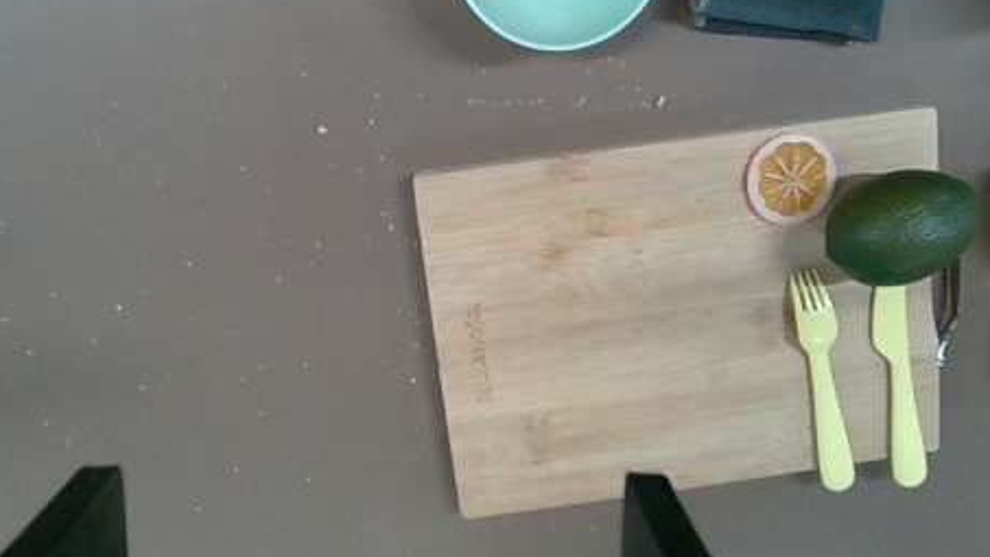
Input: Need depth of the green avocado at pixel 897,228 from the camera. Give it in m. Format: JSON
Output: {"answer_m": 0.473}
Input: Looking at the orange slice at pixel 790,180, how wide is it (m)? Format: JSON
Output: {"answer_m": 0.056}
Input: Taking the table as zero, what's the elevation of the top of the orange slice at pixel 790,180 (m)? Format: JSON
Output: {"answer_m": 0.017}
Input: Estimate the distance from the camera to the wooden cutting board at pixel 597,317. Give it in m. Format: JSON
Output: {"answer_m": 0.539}
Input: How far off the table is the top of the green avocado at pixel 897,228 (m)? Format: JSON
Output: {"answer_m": 0.077}
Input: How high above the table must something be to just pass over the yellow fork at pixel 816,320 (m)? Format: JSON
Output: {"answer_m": 0.024}
